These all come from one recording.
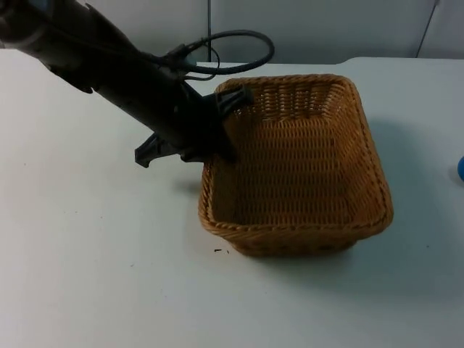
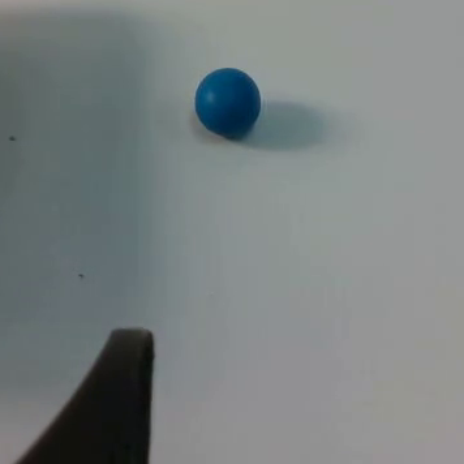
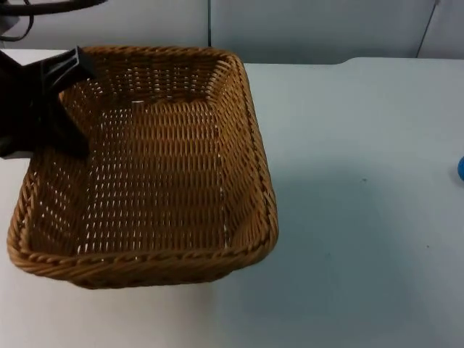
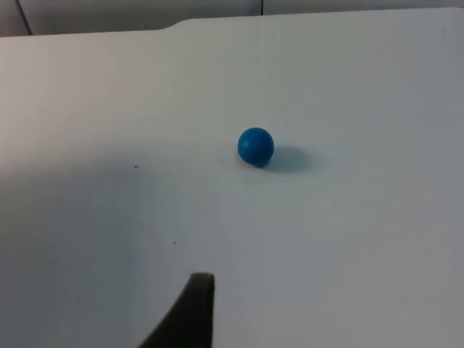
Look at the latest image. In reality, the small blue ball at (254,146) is 1.6 in wide.
